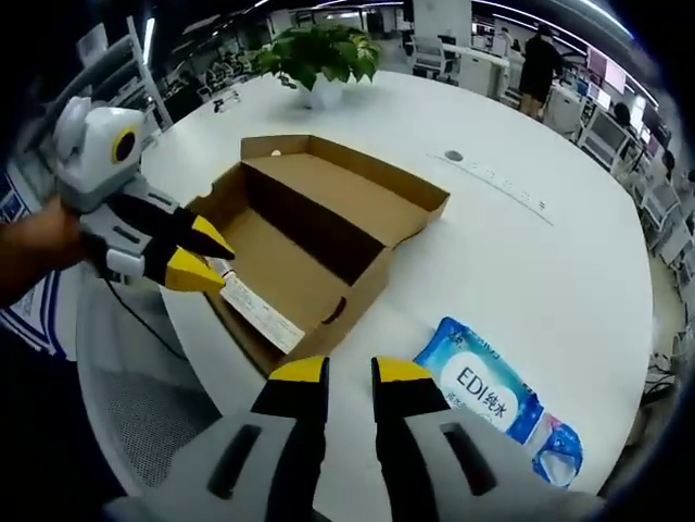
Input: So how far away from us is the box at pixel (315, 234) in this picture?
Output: 29.3 cm
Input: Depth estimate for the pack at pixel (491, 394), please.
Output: 16.1 cm
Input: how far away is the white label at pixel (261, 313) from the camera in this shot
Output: 20.9 cm
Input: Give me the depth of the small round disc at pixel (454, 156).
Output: 40.8 cm
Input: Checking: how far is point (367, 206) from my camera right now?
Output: 27.6 cm
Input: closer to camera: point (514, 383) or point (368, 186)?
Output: Point (514, 383)
